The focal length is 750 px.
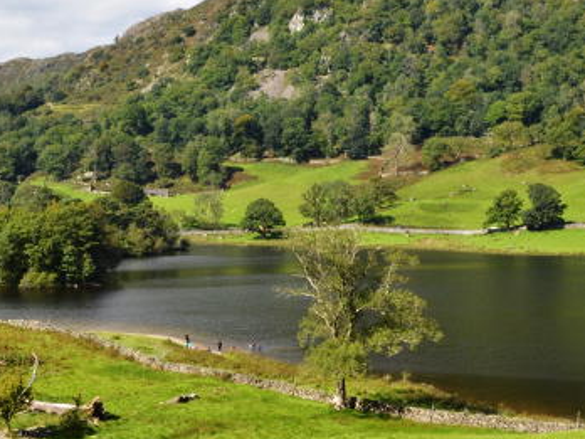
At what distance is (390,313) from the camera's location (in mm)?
42528

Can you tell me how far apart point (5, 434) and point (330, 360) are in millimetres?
17074

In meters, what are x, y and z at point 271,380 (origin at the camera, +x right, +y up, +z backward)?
(-1.41, -10.23, -47.34)

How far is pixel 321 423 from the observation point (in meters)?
38.4

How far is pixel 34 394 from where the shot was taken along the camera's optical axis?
39627mm

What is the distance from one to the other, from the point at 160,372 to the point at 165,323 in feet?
84.4

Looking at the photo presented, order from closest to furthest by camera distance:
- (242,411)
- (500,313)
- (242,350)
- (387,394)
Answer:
1. (242,411)
2. (387,394)
3. (242,350)
4. (500,313)

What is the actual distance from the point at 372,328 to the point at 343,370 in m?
3.67

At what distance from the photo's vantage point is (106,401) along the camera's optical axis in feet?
132

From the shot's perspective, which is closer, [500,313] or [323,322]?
[323,322]

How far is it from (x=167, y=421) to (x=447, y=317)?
148 ft

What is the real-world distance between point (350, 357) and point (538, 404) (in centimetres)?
1452

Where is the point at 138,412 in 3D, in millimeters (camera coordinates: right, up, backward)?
(-7931, -9984, -37814)

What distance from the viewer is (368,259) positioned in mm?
46458

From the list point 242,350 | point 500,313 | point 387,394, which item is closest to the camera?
point 387,394

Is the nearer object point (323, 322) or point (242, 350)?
point (323, 322)

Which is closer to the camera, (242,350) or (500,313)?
(242,350)

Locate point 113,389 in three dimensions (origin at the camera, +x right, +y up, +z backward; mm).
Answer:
(-10596, -10080, -43324)

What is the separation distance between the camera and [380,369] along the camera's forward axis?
56400mm

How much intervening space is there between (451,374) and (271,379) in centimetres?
1430

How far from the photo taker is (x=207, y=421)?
36.5 metres

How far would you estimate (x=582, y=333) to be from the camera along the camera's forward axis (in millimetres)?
68009

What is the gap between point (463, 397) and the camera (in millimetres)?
48317
